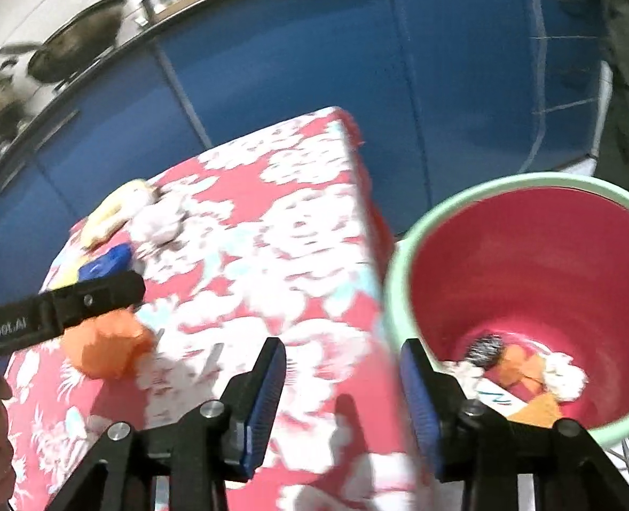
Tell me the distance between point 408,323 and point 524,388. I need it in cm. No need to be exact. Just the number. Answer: 28
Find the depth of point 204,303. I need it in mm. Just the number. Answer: 256
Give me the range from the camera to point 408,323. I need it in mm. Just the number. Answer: 193
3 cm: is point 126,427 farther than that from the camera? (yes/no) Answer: yes
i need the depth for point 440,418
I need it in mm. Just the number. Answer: 72
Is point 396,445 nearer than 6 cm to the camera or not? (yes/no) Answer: no
